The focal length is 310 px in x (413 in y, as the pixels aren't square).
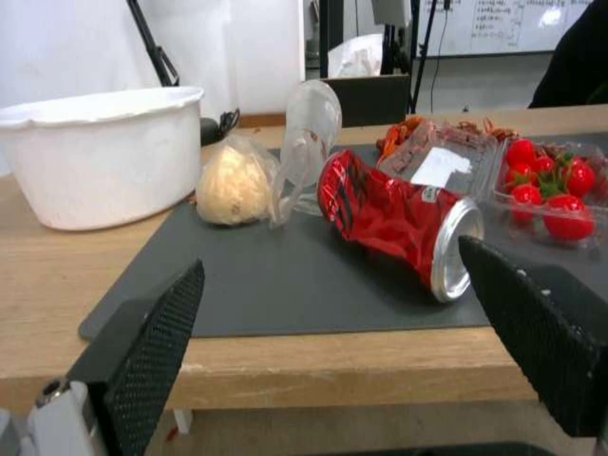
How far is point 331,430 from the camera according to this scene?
1.030 meters

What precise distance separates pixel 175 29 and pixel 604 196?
2.607 feet

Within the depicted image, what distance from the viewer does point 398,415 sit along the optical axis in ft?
3.470

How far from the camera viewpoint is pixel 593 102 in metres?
1.503

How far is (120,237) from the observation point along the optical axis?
1.101ft

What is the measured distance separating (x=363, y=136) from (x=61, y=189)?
0.485 meters

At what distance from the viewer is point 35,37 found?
27.91 inches

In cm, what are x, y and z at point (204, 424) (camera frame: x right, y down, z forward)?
(-34.4, 50.6, 106.6)

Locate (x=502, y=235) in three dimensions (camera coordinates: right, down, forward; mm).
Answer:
(184, 3, 281)

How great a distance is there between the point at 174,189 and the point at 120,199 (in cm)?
6.0

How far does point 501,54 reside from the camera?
2443 mm

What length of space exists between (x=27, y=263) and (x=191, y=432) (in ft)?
2.929

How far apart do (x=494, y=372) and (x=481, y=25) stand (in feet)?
9.211

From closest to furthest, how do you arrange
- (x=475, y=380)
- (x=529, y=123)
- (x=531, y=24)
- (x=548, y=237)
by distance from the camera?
1. (x=475, y=380)
2. (x=548, y=237)
3. (x=529, y=123)
4. (x=531, y=24)

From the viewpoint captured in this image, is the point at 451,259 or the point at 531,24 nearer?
the point at 451,259

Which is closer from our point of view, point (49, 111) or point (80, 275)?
point (80, 275)

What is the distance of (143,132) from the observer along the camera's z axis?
0.320 metres

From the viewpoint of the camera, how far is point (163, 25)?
0.708 meters

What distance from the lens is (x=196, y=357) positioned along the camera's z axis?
0.202 meters

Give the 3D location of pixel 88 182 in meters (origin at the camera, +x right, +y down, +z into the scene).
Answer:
(-0.223, -0.038, 0.317)

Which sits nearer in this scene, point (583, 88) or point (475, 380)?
point (475, 380)

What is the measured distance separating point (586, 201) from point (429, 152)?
165 mm

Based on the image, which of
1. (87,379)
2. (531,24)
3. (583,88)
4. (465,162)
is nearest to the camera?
(87,379)
